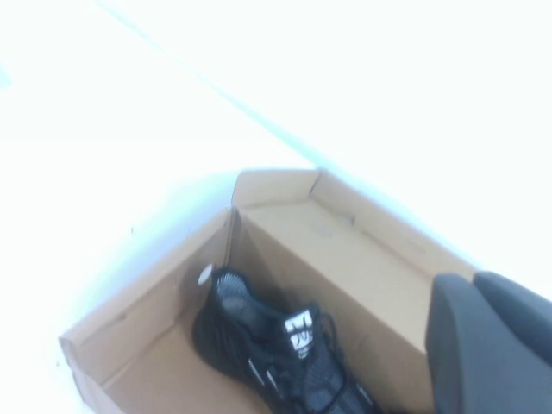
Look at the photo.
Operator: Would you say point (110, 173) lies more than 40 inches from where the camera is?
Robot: No
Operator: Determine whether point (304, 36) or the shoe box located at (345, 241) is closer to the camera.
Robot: The shoe box located at (345, 241)
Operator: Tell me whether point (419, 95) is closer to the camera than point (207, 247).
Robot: No
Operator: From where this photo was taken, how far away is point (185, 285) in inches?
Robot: ~20.9 inches
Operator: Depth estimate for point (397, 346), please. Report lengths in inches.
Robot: ~18.9 inches
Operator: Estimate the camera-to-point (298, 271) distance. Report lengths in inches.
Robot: ~20.9 inches
